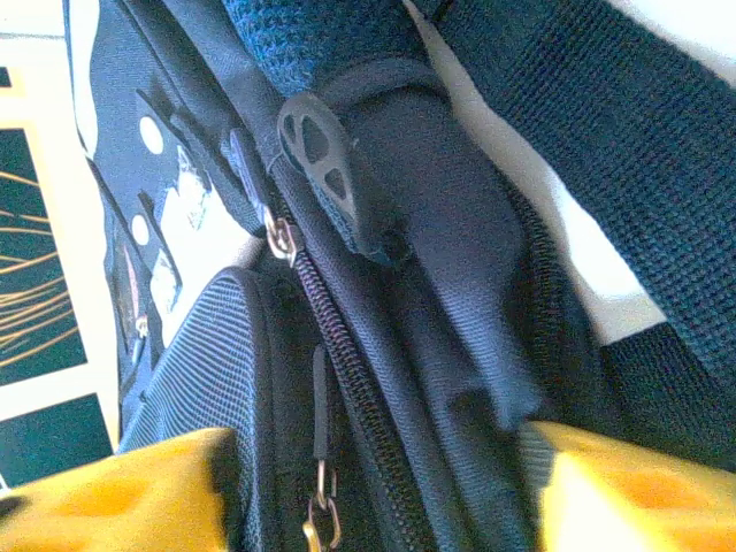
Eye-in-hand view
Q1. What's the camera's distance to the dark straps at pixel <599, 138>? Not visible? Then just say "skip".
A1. 8.0 cm.

